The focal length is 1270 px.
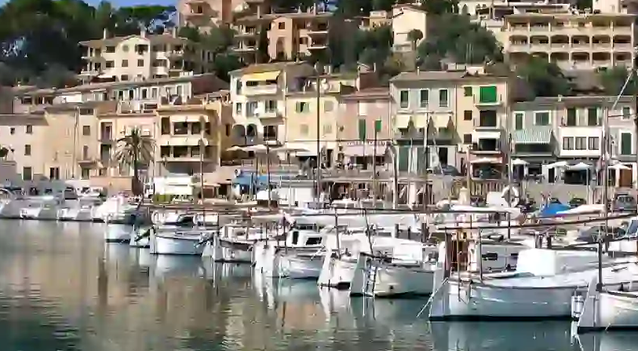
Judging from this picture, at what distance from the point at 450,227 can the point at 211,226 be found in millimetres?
25272

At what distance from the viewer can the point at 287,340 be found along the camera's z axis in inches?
1292

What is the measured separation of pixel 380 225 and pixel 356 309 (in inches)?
621

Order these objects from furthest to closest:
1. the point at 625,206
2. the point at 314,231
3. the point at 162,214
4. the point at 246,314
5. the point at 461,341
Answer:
the point at 162,214 → the point at 625,206 → the point at 314,231 → the point at 246,314 → the point at 461,341

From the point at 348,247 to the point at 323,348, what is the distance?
1482 centimetres

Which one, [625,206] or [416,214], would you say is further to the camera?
[625,206]

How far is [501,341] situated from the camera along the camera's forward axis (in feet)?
105

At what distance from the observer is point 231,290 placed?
4460 centimetres

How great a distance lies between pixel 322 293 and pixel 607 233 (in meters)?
9.58

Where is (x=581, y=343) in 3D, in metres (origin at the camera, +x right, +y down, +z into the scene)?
(6.54, 4.18, 31.41)

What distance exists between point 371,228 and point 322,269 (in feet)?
16.4

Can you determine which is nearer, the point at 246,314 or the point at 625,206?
the point at 246,314

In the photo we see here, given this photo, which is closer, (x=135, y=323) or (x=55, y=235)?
(x=135, y=323)

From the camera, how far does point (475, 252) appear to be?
38902 millimetres

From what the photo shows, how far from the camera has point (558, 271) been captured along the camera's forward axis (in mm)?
37722

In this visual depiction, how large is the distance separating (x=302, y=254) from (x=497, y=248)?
812 cm

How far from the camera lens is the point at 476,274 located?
36.0 metres

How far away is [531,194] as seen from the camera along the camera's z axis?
244 feet

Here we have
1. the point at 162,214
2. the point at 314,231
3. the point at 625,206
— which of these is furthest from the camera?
the point at 162,214

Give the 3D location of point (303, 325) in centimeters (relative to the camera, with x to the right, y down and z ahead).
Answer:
(-44, 419, 3541)

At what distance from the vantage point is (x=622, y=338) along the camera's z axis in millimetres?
31805

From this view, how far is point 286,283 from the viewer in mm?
46051

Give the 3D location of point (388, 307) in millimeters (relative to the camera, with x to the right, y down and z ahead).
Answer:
(2131, 4023, 38626)
